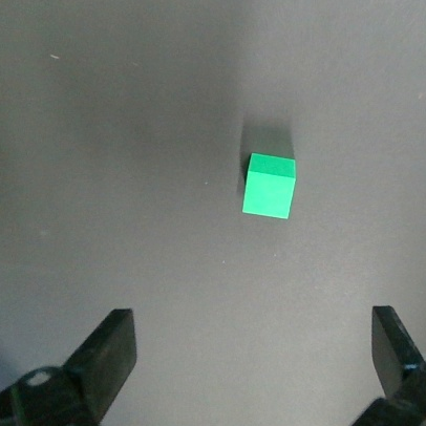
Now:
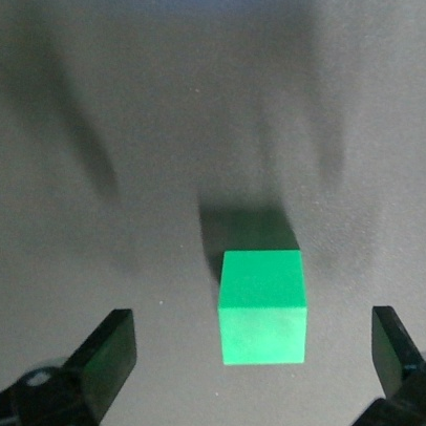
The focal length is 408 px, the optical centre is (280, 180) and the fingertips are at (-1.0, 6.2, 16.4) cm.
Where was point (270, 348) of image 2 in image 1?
[270, 204]
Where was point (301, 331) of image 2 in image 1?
[290, 194]
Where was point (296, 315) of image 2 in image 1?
[288, 182]
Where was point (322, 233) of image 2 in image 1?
[309, 148]
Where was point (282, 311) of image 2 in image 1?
[281, 178]
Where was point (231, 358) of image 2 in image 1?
[247, 208]
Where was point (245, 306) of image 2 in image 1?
[261, 172]
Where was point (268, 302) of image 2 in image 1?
[274, 173]
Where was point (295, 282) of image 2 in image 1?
[290, 167]
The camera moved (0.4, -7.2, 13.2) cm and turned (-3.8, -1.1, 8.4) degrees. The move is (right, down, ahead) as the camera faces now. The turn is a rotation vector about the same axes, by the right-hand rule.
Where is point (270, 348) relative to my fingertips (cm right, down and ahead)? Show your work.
Match in image 1: (270, 204)
Lens distortion: small
Corrected for the turn = (270, 204) rotated by (3.8, 1.1, -8.4) degrees = (279, 178)
Shift in y = 178 - 348 = -170 px
Pixels from centre = 178 - 180 = -2 px
Depth = (focal length * move down - pixels from centre * move ahead) / shift = (408 * (-7.2) - (-2) * 13.2) / (-170) = (-2937.6 - (-26.4)) / (-170) = -2911.2 / (-170) = 17.1 cm
Right of the camera = (x - centre x) * depth / focal length = (270 - 280) * 17.1 / 408 = -0.4 cm
Down from the camera = (y - centre y) * depth / focal length = (348 - 180) * 17.1 / 408 = 7.0 cm
From the fingertips = (right, down, depth) - fingertips = (-0.4, 7.0, 17.1) - (-1.0, 6.2, 16.4) = (0.6, 0.8, 0.7) cm
Is that point where the fingertips would close? maybe
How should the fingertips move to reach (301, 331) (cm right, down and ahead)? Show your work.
Match in image 1: (290, 194)
Lens distortion: small
Corrected for the turn = (290, 194) rotated by (3.8, 1.1, -8.4) degrees = (298, 165)
Shift in y = 165 - 331 = -166 px
Pixels from centre = 165 - 180 = -15 px
Depth = (focal length * move down - pixels from centre * move ahead) / shift = (408 * (-7.2) - (-15) * 13.2) / (-166) = (-2937.6 - (-198)) / (-166) = -2739.6 / (-166) = 16.5 cm
Right of the camera = (x - centre x) * depth / focal length = (301 - 280) * 16.5 / 408 = 0.8 cm
Down from the camera = (y - centre y) * depth / focal length = (331 - 180) * 16.5 / 408 = 6.1 cm
From the fingertips = (right, down, depth) - fingertips = (0.8, 6.1, 16.5) - (-1.0, 6.2, 16.4) = (1.8, -0.1, 0.1) cm
Is that point where the fingertips would close? yes
